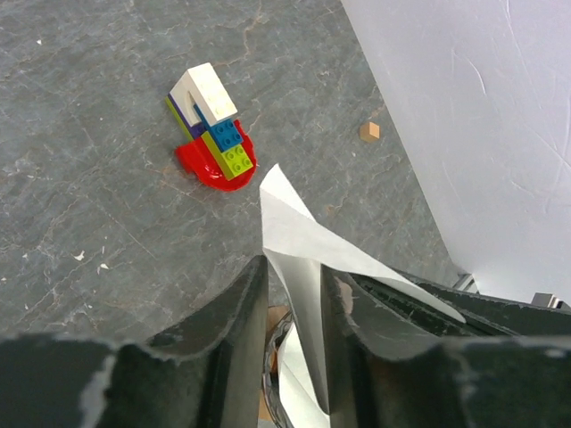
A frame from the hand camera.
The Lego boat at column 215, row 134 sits 335 mm from the gripper's fingertips.
